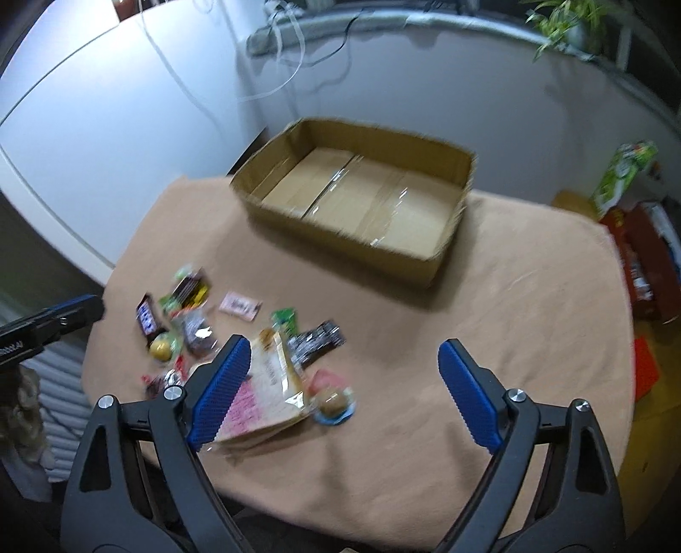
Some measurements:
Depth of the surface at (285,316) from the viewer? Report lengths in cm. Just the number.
25.9

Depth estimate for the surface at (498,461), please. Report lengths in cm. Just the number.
4.3

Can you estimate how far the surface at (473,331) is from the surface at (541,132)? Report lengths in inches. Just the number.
25.1

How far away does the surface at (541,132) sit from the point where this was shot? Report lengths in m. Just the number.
0.477

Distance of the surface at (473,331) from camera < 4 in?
No

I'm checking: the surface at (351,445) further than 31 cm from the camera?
No

